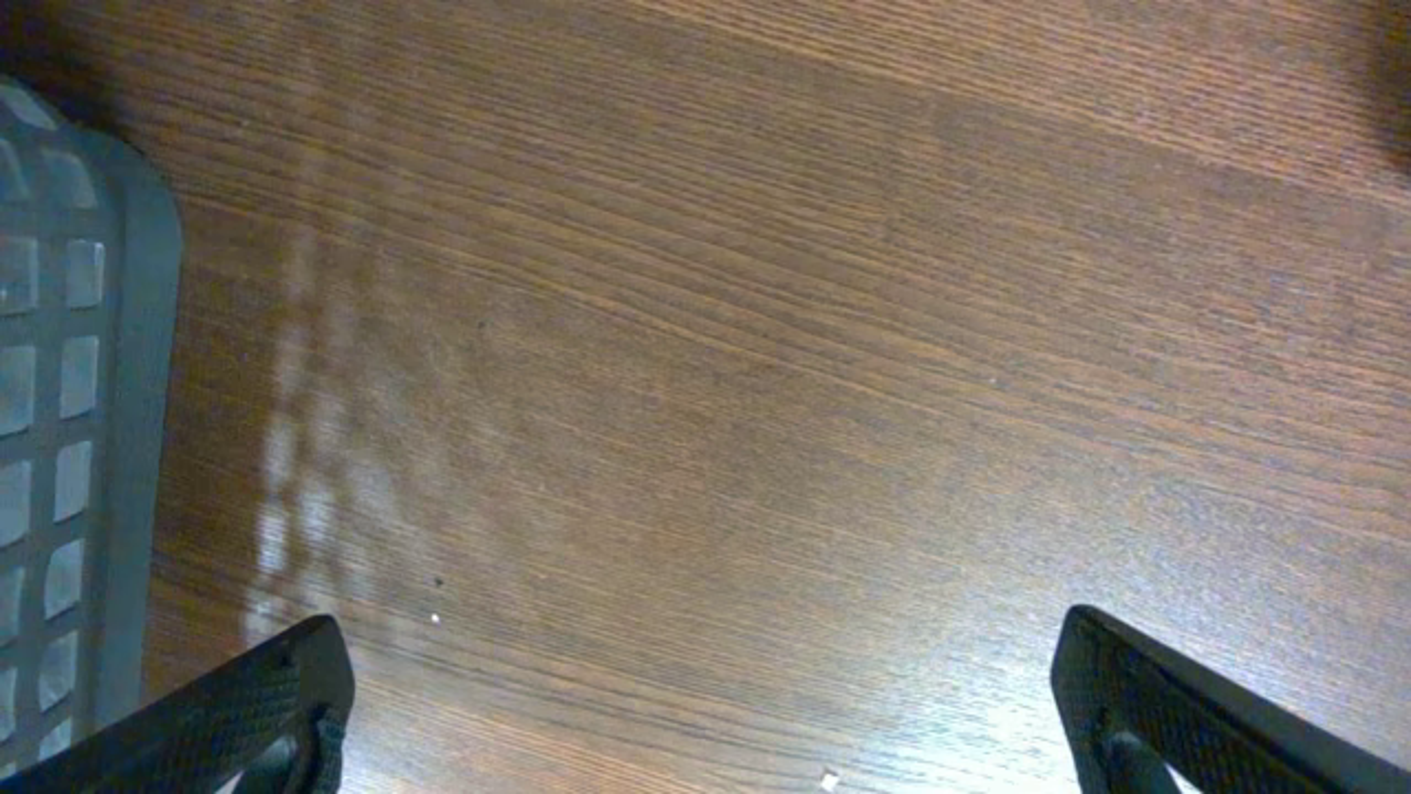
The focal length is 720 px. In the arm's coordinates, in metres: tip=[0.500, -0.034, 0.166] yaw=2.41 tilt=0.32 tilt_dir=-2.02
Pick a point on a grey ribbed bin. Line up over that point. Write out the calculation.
Grey ribbed bin: at (91, 230)
Going straight down, the gripper lands at: (748, 420)
Offset right in the picture ≈ -0.208 m
Offset up in the picture ≈ 0.065 m
Picture right, in the arm's axes = (cos(yaw), sin(yaw)) = (cos(2.41), sin(2.41)) = (-0.744, 0.668)
Picture up, in the arm's axes = (-sin(yaw), cos(yaw)) = (-0.668, -0.744)
Move = offset right · picture right + offset up · picture up = -0.208 · (-0.744, 0.668) + 0.065 · (-0.668, -0.744) = (0.111, -0.187) m
New position = tip + move = (0.500, -0.034) + (0.111, -0.187) = (0.611, -0.221) m
Length of the move = √(0.111² + (-0.187)²) = 0.217 m
Lined up before moving (within 0.02 m)? 0.217 ≥ 0.02, so no
